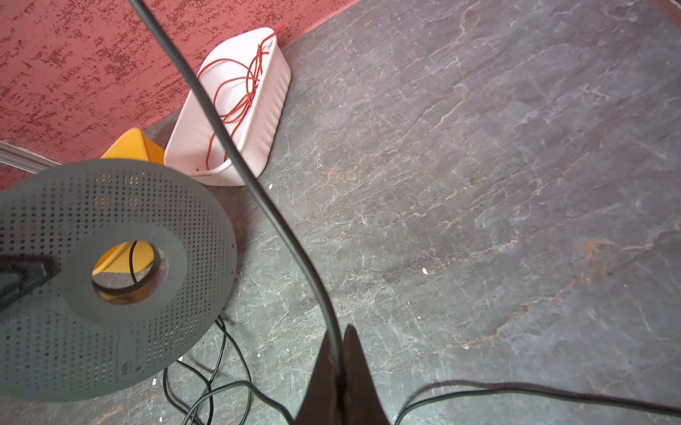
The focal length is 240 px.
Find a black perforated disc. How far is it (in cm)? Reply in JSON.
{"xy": [81, 346], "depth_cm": 19.5}
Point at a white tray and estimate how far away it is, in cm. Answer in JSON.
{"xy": [254, 136], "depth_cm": 32.7}
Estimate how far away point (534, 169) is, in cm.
22.5
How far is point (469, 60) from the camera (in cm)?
29.1
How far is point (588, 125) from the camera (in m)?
0.22
